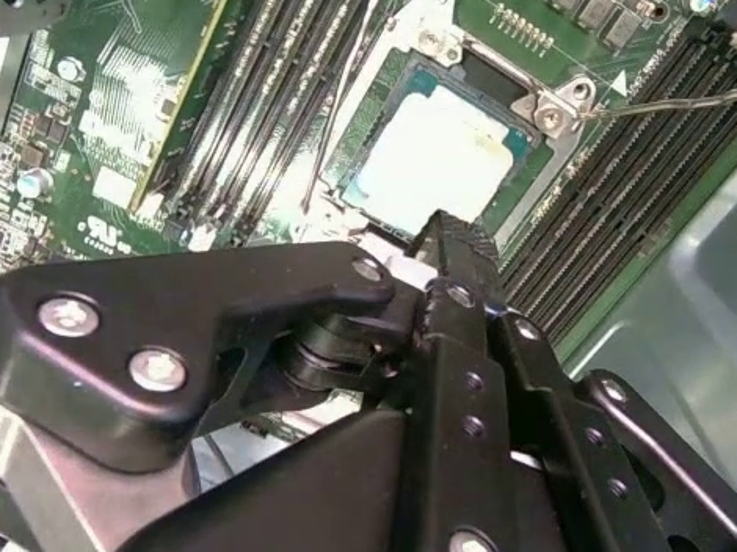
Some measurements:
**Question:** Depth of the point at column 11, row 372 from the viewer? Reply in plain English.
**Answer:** The point at column 11, row 372 is at a depth of 69 millimetres.

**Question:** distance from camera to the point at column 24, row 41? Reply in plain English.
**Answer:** Judging by eye, the point at column 24, row 41 is 210 millimetres from the camera.

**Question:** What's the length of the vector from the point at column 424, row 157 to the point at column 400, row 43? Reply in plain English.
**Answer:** The distance of the point at column 424, row 157 from the point at column 400, row 43 is about 37 millimetres.

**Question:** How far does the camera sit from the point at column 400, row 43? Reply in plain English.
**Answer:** The point at column 400, row 43 appears at a camera distance of 202 millimetres.

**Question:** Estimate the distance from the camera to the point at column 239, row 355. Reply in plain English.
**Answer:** The depth at the point at column 239, row 355 is 100 millimetres.

